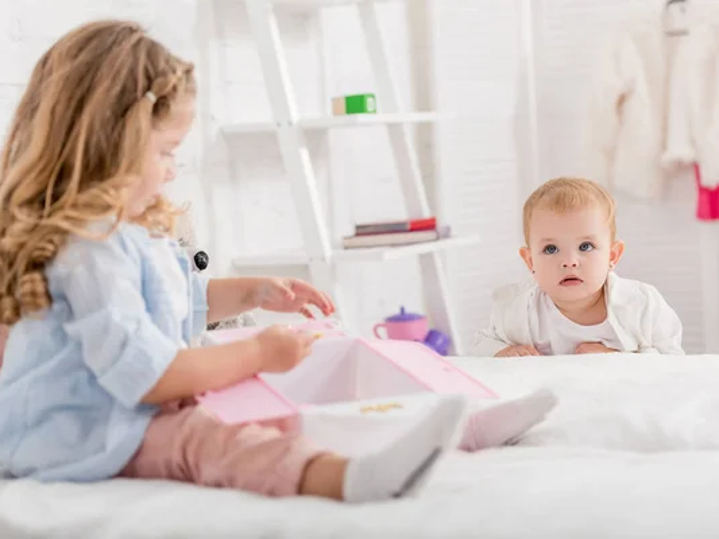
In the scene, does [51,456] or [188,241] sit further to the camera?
[188,241]

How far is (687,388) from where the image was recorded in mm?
1590

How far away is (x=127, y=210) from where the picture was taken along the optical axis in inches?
53.4

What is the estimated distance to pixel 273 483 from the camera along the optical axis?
1.18 meters

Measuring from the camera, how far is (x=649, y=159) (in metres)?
3.66

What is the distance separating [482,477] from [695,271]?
2.76 meters

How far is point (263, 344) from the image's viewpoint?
1335 millimetres

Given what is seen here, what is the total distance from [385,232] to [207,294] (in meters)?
1.32

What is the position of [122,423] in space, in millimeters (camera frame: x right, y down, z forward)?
(-272, 177, 1297)

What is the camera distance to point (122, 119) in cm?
134

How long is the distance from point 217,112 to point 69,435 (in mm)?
1663

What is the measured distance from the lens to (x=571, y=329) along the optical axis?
2.22 metres

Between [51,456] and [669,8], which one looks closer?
[51,456]

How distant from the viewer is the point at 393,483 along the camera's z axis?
1.11m

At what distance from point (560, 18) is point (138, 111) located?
287 cm

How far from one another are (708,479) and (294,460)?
418 mm

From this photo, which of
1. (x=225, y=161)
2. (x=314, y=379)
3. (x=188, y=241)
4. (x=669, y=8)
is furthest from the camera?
(x=669, y=8)

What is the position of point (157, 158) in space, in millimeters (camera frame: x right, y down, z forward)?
(-246, -135, 1379)

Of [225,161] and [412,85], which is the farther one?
[412,85]

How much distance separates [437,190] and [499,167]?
35 centimetres

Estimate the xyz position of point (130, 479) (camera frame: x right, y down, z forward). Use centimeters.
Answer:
(-26, 24, 131)

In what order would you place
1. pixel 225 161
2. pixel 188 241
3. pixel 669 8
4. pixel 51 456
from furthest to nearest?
pixel 669 8 > pixel 225 161 > pixel 188 241 > pixel 51 456

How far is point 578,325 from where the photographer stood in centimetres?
222
